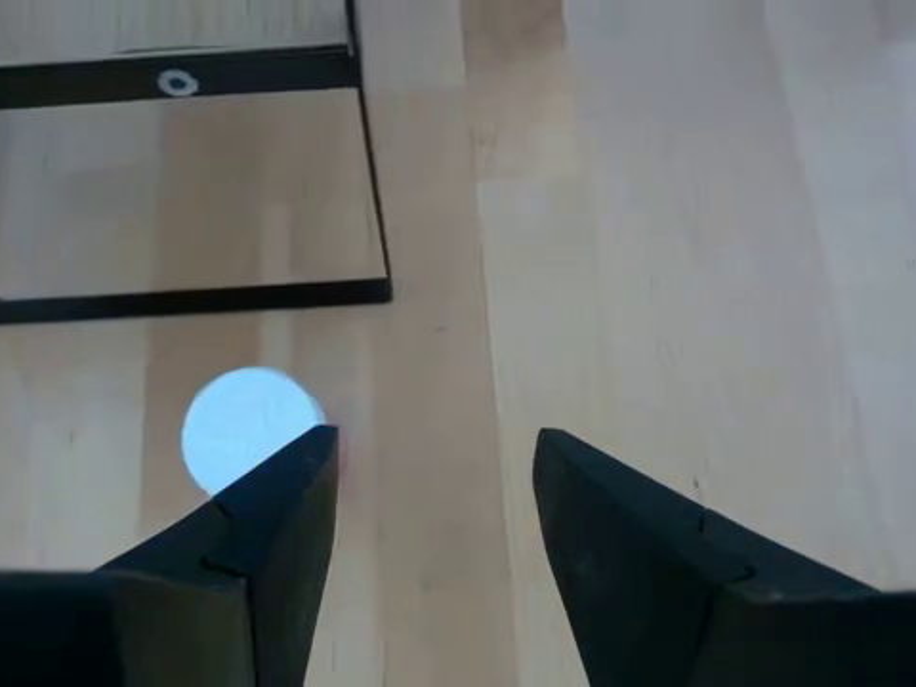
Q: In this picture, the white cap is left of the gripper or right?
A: left
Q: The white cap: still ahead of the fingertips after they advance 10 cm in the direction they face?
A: no
